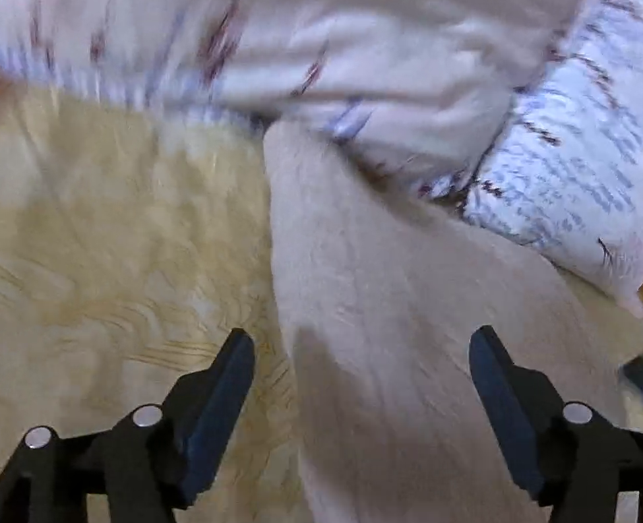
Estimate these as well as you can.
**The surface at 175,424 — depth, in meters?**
0.078

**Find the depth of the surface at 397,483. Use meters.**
0.114

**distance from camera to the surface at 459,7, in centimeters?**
20.3

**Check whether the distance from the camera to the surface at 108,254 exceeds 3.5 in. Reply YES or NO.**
YES

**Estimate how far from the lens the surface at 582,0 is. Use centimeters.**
22.9

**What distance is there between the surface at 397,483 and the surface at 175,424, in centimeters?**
7.5

